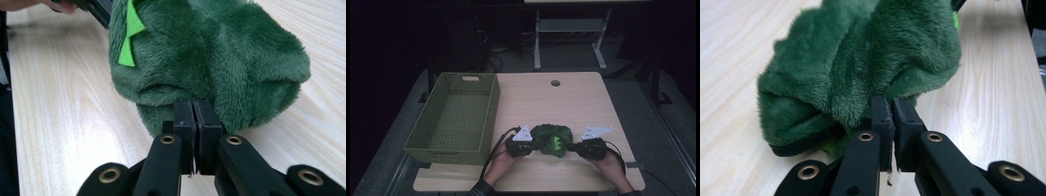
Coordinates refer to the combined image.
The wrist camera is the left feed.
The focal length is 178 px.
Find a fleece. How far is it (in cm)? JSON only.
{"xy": [211, 52], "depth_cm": 12.1}
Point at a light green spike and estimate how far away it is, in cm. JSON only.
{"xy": [127, 56], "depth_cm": 11.3}
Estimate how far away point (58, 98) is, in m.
0.19
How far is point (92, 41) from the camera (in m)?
0.24
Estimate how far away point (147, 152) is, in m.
0.15
